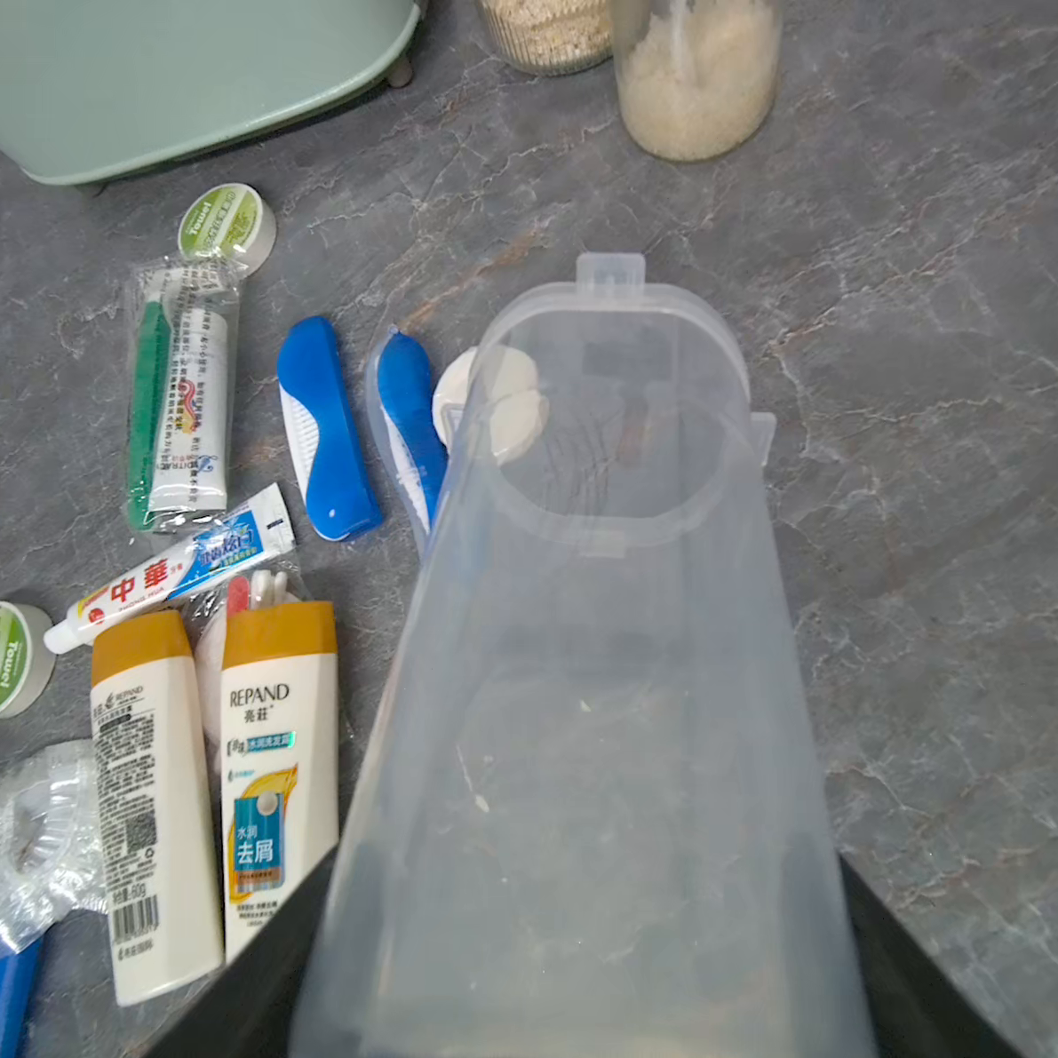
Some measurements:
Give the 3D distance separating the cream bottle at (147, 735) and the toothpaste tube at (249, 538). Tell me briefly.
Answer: Around 7.5 centimeters, point to point.
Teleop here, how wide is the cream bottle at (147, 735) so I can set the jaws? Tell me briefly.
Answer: 3.8 centimeters or so.
